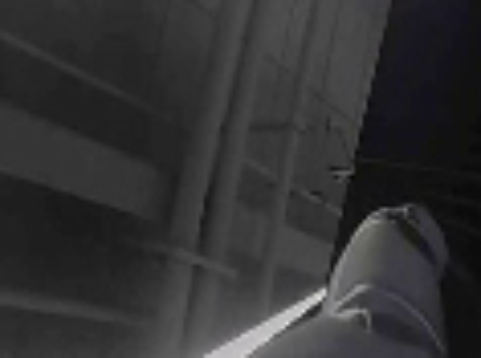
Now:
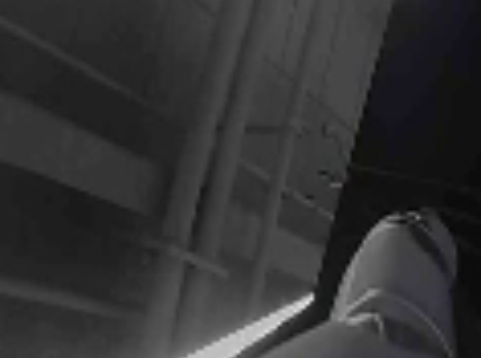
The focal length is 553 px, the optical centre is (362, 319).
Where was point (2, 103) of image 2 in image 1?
[4, 117]
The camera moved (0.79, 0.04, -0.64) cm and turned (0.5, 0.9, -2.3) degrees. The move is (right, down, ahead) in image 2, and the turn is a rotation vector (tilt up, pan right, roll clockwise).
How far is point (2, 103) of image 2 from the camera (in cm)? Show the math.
Same point in image 1: (4, 117)
Lens distortion: too large to triangulate
Depth ≈ 179.4 cm
